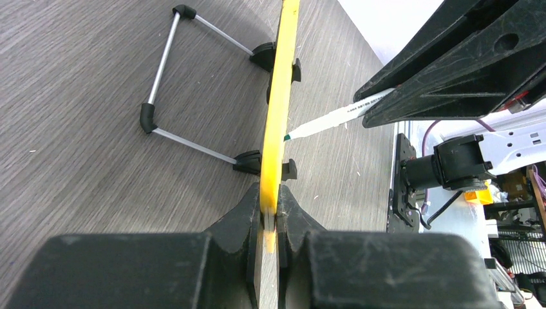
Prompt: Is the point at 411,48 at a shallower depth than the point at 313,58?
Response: Yes.

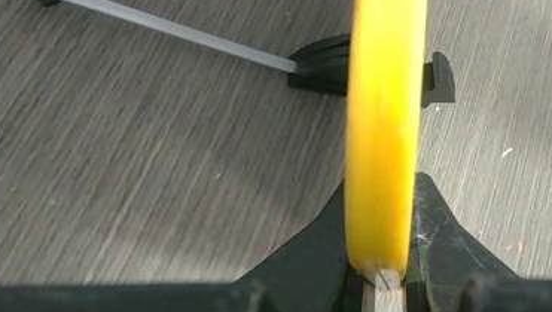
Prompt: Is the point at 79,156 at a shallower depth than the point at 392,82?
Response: No.

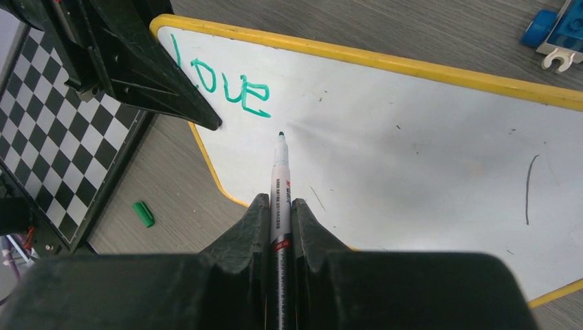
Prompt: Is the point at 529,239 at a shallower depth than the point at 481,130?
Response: No.

